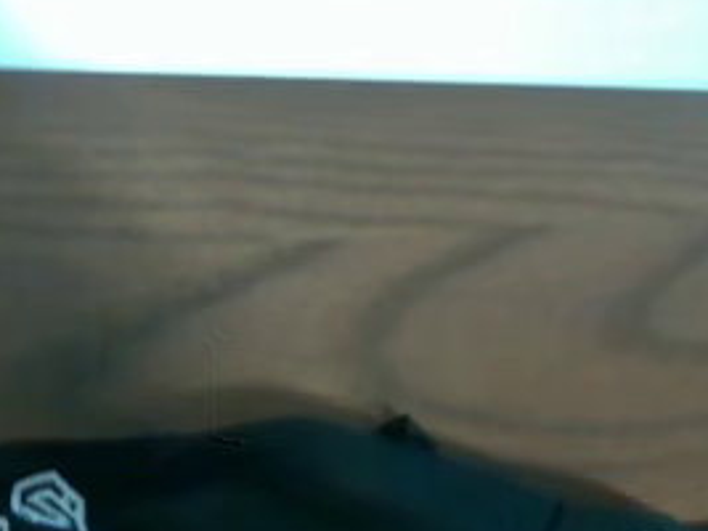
**depth from camera for pixel (521, 43)
A. 22.6 cm
B. 34.6 cm**
B. 34.6 cm

**checking depth order, pixel (157, 227) or pixel (603, 428) nearer the camera?
A. pixel (603, 428)
B. pixel (157, 227)**
B. pixel (157, 227)

**What's the z-distance of pixel (624, 49) from the camera?
A. 37.3 cm
B. 25.4 cm**
A. 37.3 cm

**What's the camera's distance to pixel (502, 157)?
A. 19.3 cm
B. 33.0 cm**
B. 33.0 cm

